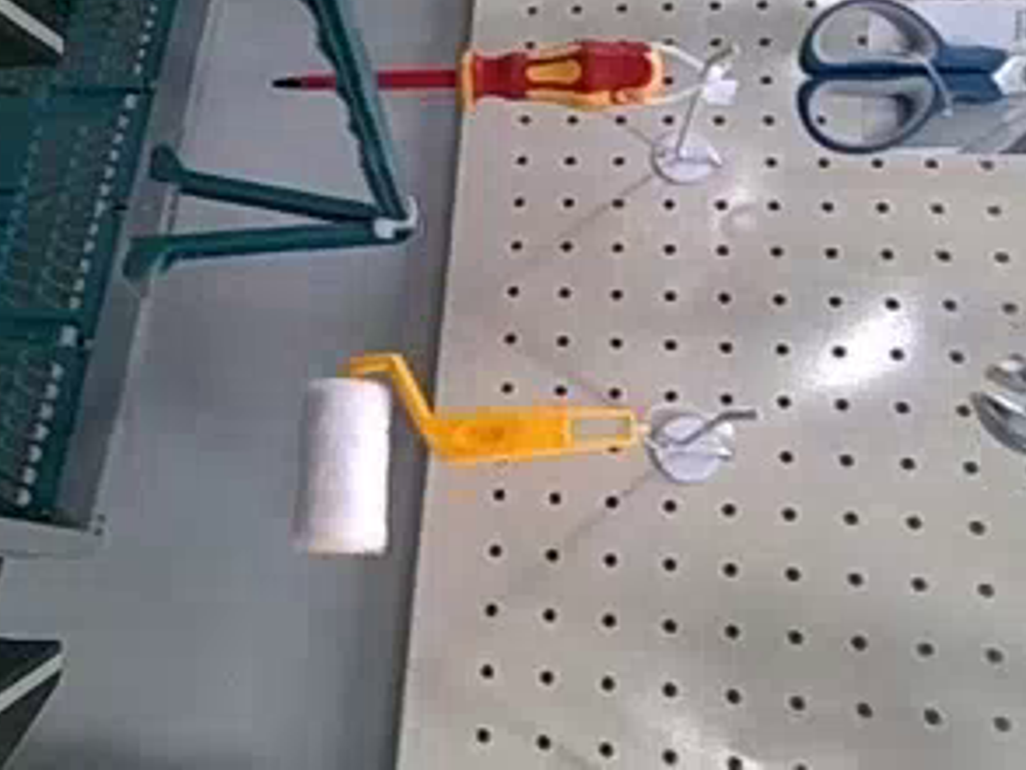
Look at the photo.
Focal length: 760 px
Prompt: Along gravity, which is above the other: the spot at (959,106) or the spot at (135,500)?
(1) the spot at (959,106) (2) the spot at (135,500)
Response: 1

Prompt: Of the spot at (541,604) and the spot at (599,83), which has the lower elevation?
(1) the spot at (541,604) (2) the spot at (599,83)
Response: 1

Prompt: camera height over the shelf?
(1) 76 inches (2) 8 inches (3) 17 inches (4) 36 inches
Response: 3

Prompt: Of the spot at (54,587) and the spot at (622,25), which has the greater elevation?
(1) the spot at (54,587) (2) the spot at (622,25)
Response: 2

